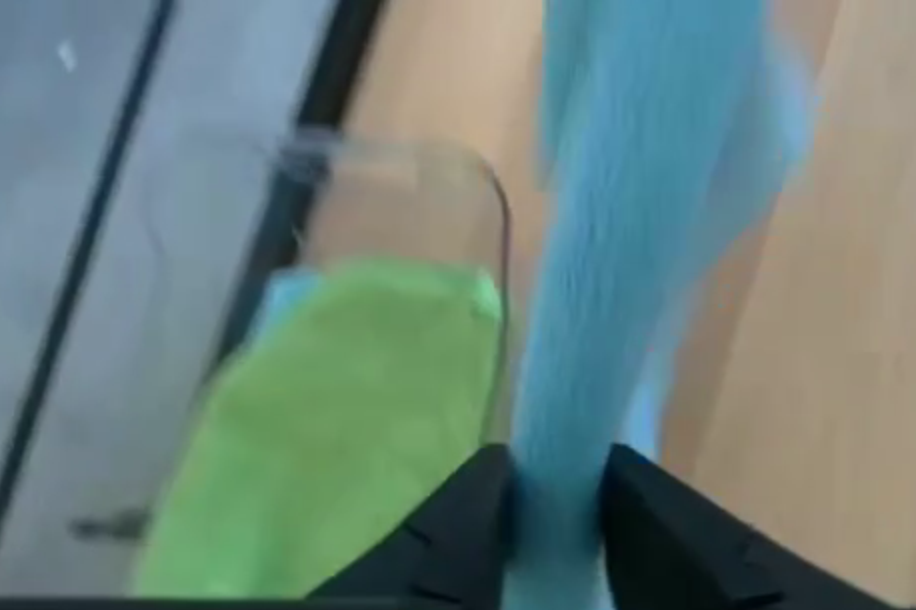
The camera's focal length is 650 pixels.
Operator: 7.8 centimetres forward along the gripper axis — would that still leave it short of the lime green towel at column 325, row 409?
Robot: yes
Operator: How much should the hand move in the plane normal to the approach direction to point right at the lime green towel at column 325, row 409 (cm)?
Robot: left by 9, down by 7
